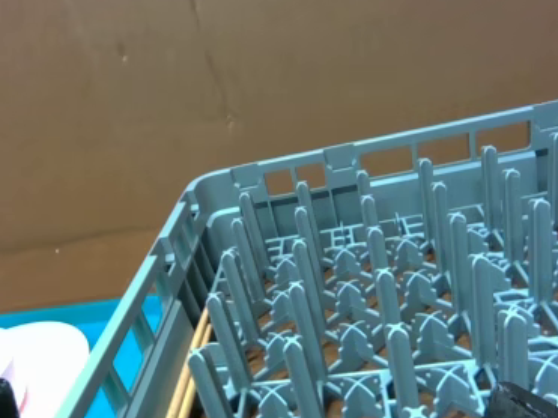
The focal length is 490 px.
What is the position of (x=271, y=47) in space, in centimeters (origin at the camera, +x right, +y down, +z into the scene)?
(-0.9, -18.1, 55.6)

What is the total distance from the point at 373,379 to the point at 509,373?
83mm

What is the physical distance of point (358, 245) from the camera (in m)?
0.462

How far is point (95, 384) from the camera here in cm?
24.6

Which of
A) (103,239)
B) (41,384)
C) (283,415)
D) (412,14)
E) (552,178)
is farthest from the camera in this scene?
(103,239)

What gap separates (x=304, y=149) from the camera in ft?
1.991

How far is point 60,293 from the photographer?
1.835 ft

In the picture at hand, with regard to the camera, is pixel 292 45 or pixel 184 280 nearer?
pixel 184 280

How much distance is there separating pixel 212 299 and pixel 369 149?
227 mm

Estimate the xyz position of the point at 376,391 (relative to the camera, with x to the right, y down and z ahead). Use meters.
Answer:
(0.060, 0.114, 0.303)

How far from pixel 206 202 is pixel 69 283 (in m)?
0.226

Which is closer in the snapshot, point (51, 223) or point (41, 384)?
point (41, 384)

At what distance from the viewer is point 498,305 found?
351mm

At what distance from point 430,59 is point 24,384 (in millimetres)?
507

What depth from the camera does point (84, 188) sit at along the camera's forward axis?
66.1cm

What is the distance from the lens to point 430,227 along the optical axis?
462 millimetres

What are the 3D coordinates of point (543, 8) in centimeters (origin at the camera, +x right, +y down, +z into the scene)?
(26.9, -20.4, 52.0)

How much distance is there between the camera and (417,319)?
1.146ft

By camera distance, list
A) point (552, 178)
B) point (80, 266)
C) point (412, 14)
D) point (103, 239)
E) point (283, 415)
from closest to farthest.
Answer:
1. point (283, 415)
2. point (552, 178)
3. point (412, 14)
4. point (80, 266)
5. point (103, 239)

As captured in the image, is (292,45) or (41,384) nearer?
(41,384)

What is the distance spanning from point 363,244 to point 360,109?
0.190 meters

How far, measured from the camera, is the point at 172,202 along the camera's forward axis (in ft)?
2.150

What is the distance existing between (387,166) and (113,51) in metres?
0.343
